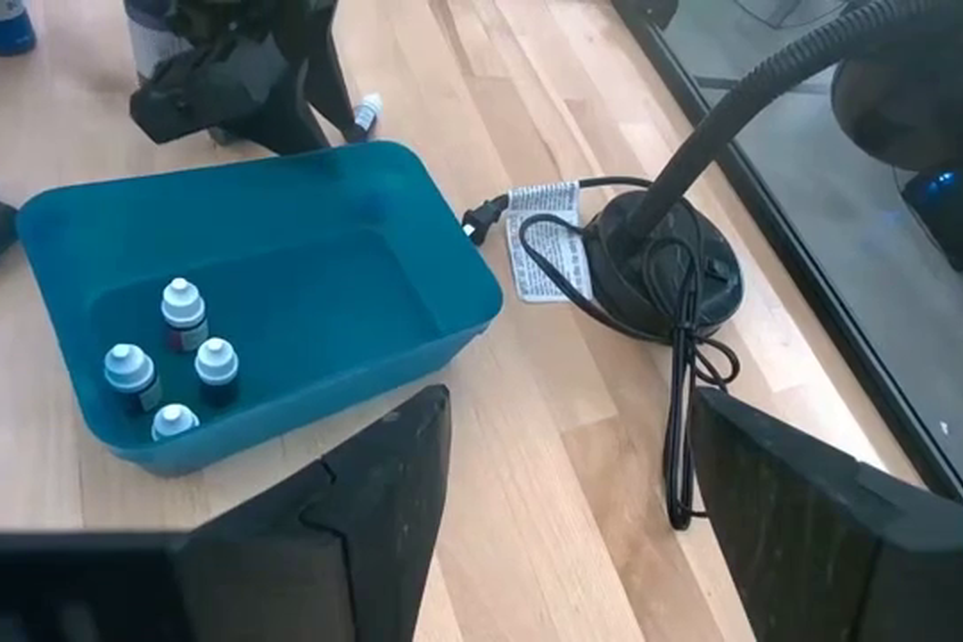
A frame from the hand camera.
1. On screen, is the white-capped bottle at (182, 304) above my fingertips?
Yes.
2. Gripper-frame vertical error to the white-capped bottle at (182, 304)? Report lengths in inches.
In the tool frame, the vertical correction needed to align with the white-capped bottle at (182, 304) is 1.2 inches down.
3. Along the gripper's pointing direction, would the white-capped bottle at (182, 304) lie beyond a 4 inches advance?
Yes
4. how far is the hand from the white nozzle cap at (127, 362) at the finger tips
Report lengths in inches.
The white nozzle cap at (127, 362) is 9.3 inches away.
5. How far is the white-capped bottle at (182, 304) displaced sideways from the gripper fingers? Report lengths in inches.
Something like 6.6 inches left.
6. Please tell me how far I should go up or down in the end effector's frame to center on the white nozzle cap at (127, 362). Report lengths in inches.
For the arm to point straight at the white nozzle cap at (127, 362), its up/down shift in the gripper's own frame is 2.0 inches down.
